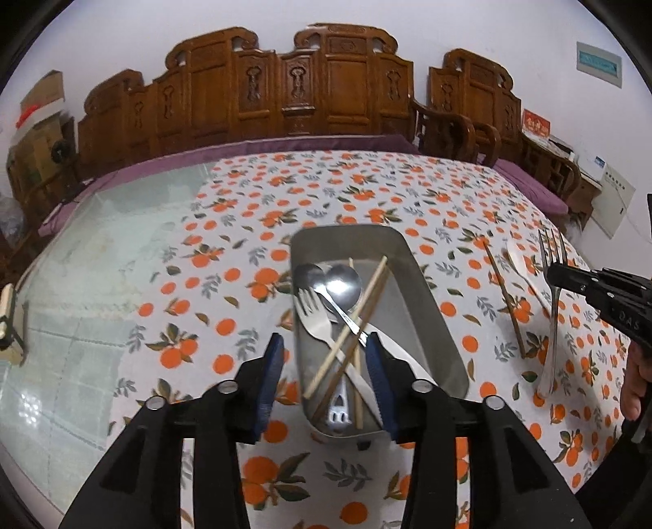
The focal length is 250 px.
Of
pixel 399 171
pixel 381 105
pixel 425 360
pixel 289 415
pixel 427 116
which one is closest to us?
pixel 289 415

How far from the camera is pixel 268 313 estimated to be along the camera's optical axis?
0.834 ft

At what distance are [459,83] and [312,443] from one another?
1631 mm

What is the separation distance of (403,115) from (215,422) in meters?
1.40

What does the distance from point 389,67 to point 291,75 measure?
50.0 centimetres

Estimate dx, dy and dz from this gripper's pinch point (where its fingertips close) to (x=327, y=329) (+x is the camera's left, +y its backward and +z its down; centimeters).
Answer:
(-0.1, -9.6, 1.4)

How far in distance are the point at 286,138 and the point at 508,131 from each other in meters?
1.36

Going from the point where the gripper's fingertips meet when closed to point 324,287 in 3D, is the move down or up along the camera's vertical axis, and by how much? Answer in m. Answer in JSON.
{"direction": "up", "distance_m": 0.025}

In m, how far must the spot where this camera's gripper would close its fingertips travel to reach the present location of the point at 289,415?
0.10

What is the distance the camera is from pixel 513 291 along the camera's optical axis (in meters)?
0.28

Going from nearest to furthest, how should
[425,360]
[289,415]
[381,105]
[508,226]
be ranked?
[289,415] → [425,360] → [508,226] → [381,105]

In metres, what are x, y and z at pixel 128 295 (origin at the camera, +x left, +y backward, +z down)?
(0.273, -0.268, 0.026)

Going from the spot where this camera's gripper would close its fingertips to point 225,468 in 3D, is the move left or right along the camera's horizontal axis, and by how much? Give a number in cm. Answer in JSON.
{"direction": "left", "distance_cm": 2.4}

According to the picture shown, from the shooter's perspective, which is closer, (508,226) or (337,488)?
(337,488)

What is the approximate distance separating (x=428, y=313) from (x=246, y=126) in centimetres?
124.6

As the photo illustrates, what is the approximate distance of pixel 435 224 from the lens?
0.38 m

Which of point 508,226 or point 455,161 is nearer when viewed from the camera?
point 508,226

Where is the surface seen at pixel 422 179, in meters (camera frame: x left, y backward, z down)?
(-0.217, -0.504, -0.219)

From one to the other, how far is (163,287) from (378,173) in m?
0.47

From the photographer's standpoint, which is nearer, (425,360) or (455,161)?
(425,360)

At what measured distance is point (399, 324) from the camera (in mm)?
246

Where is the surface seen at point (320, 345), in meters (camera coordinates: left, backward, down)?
(0.005, -0.227, 0.064)

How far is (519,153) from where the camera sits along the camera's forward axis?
3.627 ft

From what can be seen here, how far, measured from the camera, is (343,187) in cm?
45.0

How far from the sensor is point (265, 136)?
3.559 feet

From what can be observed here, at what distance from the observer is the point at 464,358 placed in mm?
217

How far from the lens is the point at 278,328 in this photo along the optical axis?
0.796ft
